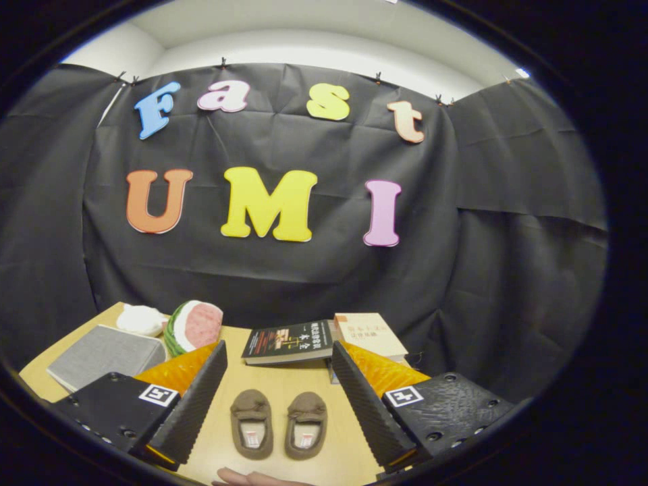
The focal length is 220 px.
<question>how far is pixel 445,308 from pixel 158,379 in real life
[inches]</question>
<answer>44.7 in</answer>
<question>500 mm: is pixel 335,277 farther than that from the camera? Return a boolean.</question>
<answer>True</answer>
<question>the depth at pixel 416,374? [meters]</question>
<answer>I'd estimate 0.087 m.</answer>
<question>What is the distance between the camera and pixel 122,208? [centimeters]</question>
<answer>Around 64.5 cm.</answer>
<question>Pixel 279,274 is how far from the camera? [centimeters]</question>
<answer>Close to 81.1 cm.</answer>
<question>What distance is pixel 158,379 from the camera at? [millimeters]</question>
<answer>59 mm or so.</answer>
